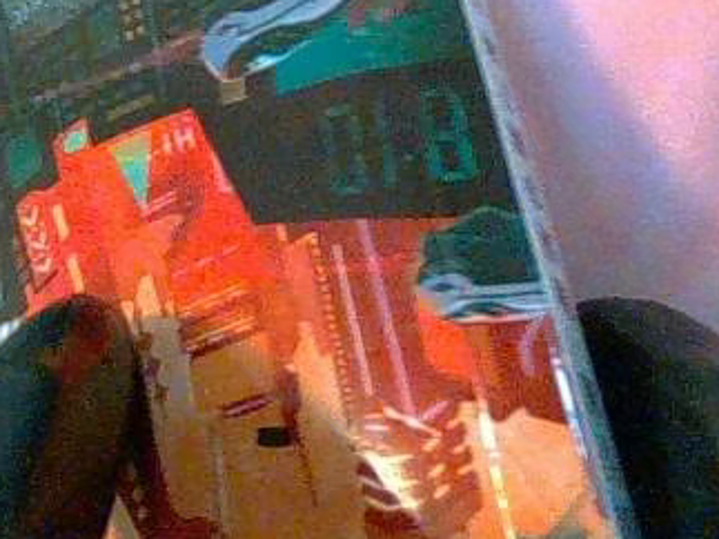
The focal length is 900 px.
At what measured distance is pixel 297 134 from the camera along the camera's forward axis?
0.347 feet

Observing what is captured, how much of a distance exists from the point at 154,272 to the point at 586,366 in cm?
5.6

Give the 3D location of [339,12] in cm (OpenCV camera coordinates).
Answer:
(-0.3, -3.1, 10.7)

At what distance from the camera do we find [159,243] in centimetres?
11.4

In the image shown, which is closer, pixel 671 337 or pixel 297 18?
pixel 671 337

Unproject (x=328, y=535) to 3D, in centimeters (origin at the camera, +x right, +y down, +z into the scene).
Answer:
(-0.3, 2.7, 9.1)

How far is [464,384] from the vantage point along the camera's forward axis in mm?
86

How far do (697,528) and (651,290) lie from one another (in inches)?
1.44

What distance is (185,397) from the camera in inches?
4.16

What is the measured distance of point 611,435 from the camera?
0.288 ft

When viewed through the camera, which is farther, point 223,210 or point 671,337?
point 223,210

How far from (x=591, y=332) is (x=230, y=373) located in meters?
0.04

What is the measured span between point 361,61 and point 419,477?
0.154ft

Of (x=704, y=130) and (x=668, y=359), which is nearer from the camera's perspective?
(x=668, y=359)

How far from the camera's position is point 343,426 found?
9.3 centimetres

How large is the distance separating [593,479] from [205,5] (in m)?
0.08

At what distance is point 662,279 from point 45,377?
0.07 metres

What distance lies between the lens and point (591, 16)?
0.12 m

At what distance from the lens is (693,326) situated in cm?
8.7

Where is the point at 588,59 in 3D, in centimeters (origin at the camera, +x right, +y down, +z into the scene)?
(2.8, -2.6, 11.5)

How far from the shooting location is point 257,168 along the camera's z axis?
0.354ft
